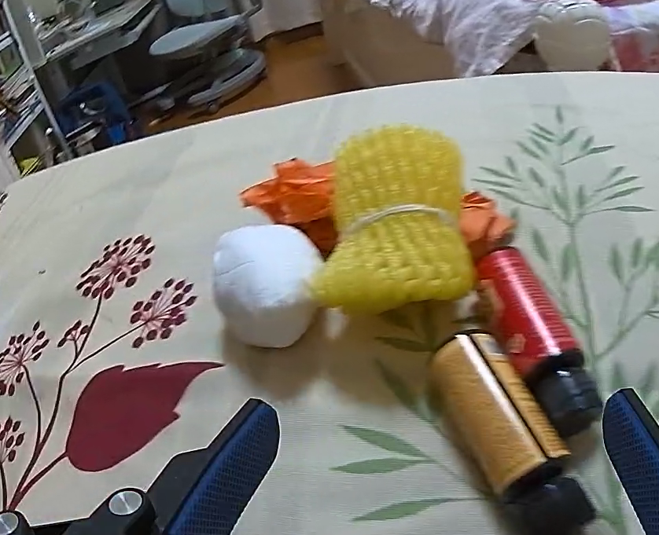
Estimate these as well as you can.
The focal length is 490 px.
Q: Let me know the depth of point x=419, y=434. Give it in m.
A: 0.150 m.
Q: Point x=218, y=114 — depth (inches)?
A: 82.2 in.
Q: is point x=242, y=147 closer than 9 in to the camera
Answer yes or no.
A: No.
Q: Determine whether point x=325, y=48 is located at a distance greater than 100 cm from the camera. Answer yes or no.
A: Yes.
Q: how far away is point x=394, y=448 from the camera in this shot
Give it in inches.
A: 5.8 in.
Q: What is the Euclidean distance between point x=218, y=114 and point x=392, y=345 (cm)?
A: 211.1 cm.
